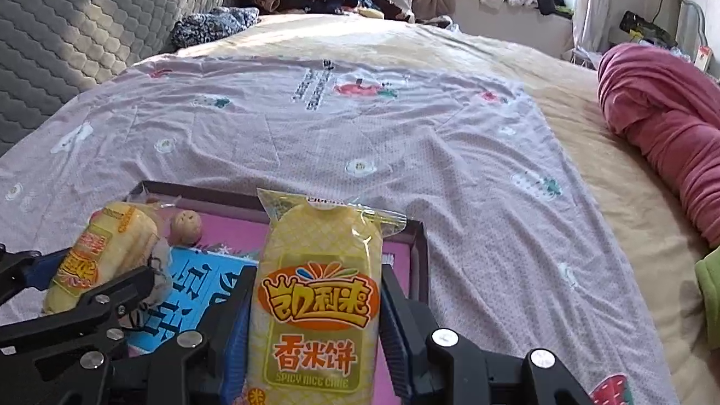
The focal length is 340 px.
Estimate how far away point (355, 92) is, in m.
0.59
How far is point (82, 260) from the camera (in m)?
0.14
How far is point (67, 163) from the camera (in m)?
0.41
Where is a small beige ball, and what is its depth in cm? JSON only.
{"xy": [186, 229], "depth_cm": 29.9}
